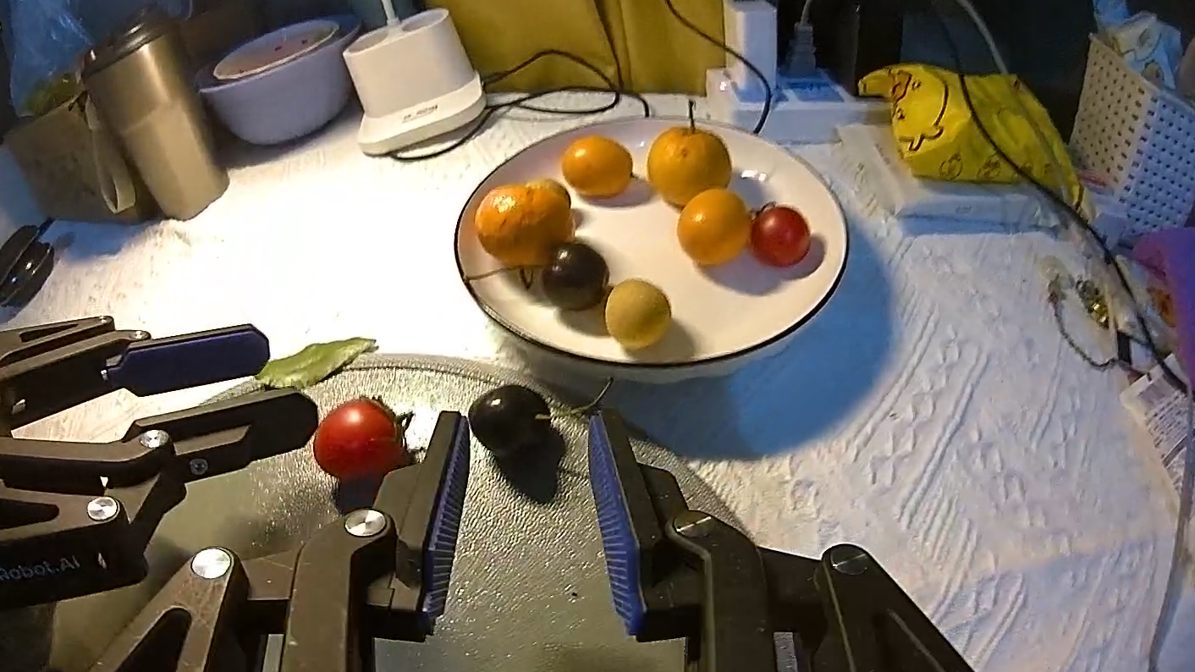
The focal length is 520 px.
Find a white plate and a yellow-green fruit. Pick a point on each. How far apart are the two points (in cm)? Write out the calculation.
White plate: at (739, 310), depth ≈ 20.6 cm
Yellow-green fruit: at (636, 305), depth ≈ 19.1 cm
Offset in the image plane ≈ 4.8 cm
Depth offset = 20.6 - 19.1 = 1.5 cm
Distance = sqrt(offset in the image plane^2 + depth offset^2) = sqrt(4.8^2 + 1.5^2) = 5.0 cm
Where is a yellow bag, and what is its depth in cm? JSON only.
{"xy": [941, 141], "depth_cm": 20.5}
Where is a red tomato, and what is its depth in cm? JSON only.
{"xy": [358, 439], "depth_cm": 16.6}
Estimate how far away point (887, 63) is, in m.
0.26
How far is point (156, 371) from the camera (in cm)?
14.1
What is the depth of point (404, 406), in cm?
20.3
